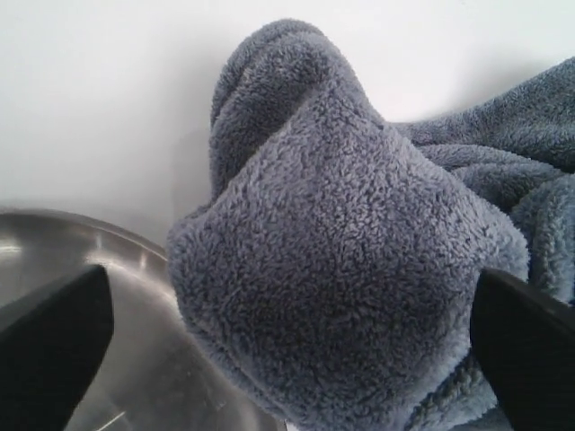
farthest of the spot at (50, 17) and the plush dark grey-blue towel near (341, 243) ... the spot at (50, 17)
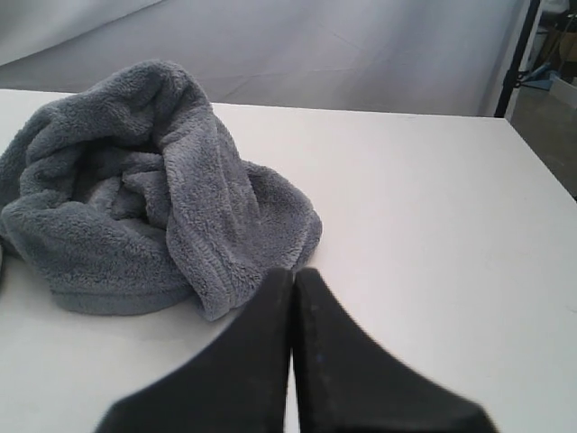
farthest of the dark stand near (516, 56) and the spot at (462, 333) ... the dark stand near (516, 56)
